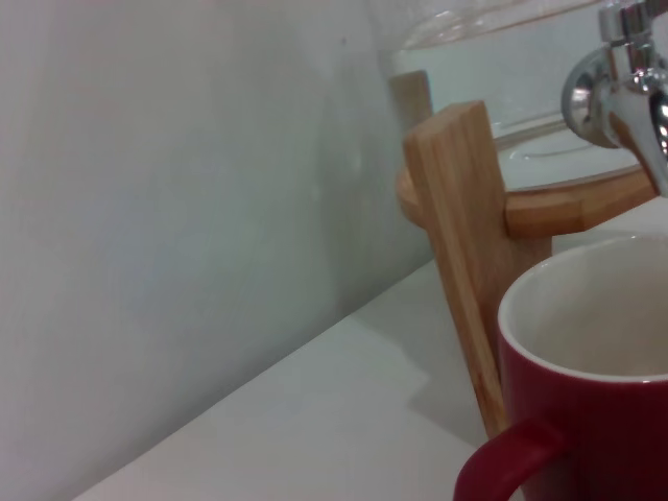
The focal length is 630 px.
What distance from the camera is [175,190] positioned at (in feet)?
1.170

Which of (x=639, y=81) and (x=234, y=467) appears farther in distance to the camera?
(x=234, y=467)

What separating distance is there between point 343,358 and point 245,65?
18.0 centimetres

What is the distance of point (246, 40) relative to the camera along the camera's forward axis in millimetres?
366

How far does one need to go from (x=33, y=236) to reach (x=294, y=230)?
0.154 m

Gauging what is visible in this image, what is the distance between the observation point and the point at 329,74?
40.3 centimetres

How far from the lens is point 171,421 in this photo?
377 millimetres

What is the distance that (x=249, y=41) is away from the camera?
368 millimetres

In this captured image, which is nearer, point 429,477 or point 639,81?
point 639,81

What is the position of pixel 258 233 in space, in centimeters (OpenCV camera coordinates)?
(-4.3, -1.2, 39.3)

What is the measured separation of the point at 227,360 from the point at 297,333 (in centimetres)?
5.2

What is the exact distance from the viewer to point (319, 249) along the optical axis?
1.386ft

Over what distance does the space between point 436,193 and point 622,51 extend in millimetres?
69

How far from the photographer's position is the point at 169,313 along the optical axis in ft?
1.203

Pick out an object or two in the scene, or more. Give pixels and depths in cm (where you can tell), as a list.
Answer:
- faucet (621,88): 19.1 cm
- cup (585,419)

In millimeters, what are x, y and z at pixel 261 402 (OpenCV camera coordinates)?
(-37, 85, 362)

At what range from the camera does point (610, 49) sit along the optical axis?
190 mm
